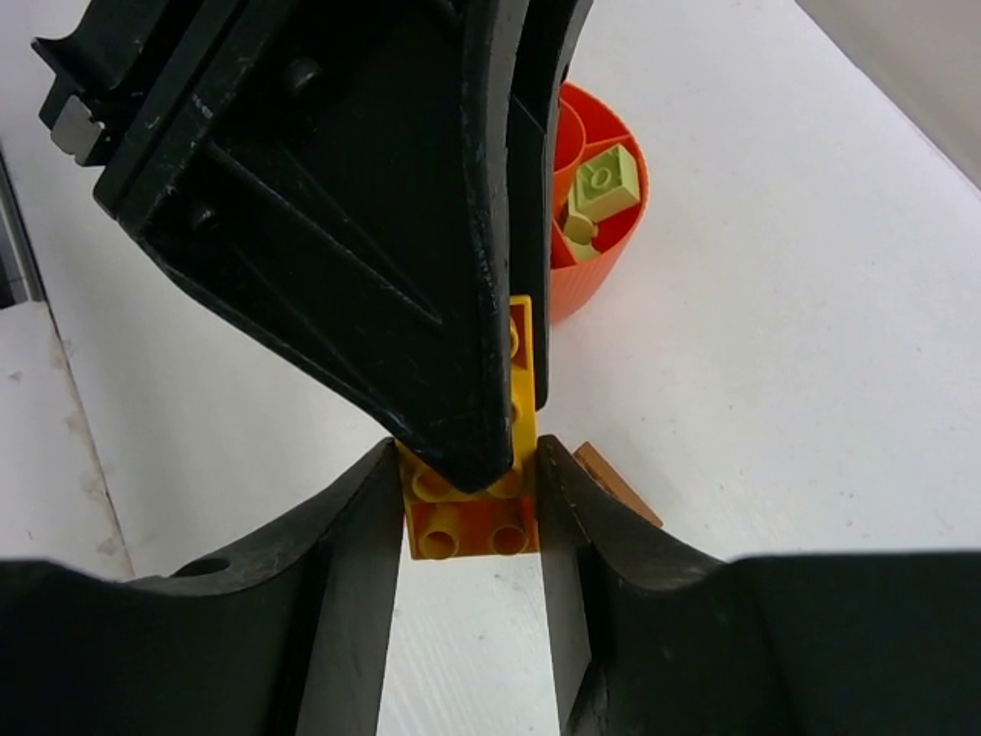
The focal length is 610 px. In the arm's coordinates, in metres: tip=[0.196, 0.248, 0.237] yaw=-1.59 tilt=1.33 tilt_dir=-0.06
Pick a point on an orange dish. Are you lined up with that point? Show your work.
Orange dish: pixel (592, 276)
Spot straight below the gripper: (472, 450)
Offset right in the picture ≈ 0.081 m
Offset up in the picture ≈ 0.147 m
Picture right, in the arm's axes = (cos(yaw), sin(yaw)) = (cos(-1.59), sin(-1.59)) = (-0.019, -1.000)
Picture up, in the arm's axes = (-sin(yaw), cos(yaw)) = (1.000, -0.019)
Move = offset right × picture right + offset up × picture up = 0.081 × (-0.019, -1.000) + 0.147 × (1.000, -0.019) = (0.145, -0.084) m
New position = tip + move = (0.196, 0.248) + (0.145, -0.084) = (0.341, 0.164) m
Length of the move = √(0.145² + (-0.084)²) = 0.168 m
Lined up (within 0.02 m)? 0.168 ≥ 0.02, so no
